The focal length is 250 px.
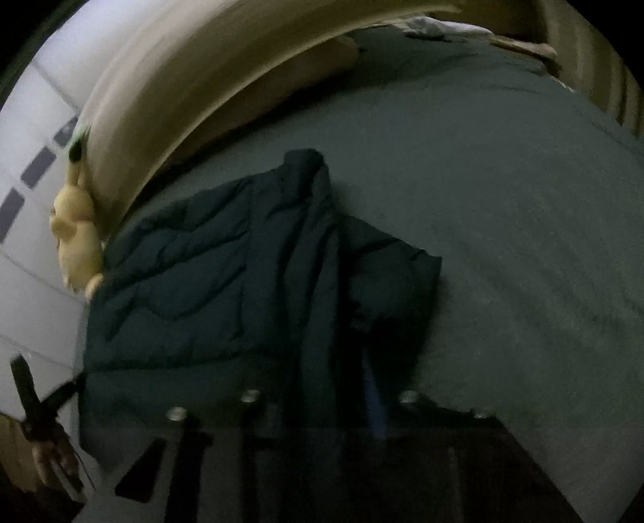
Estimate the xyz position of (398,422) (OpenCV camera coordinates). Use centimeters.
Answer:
(2.5, 4.8, 7.0)

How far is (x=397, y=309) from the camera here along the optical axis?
0.379ft

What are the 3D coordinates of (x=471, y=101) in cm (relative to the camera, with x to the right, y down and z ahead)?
(18.7, -22.9, 20.5)

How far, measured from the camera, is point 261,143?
1.068 ft

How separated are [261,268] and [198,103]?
405mm

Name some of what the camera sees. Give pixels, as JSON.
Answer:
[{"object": "jacket", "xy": [181, 281]}, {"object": "yellow plush toy", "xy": [76, 241]}]

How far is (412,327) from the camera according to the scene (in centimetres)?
12.2

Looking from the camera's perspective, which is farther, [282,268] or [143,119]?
[143,119]

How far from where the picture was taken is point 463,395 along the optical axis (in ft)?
0.36

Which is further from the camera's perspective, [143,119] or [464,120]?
[143,119]

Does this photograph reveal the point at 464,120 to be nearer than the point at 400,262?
No

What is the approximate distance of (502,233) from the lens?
0.453ft

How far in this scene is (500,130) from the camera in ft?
0.56

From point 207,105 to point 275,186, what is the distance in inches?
13.10

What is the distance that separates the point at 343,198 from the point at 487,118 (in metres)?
0.20

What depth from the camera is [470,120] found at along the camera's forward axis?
7.58 inches

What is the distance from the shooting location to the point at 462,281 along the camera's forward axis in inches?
5.47

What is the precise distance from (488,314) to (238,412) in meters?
0.14
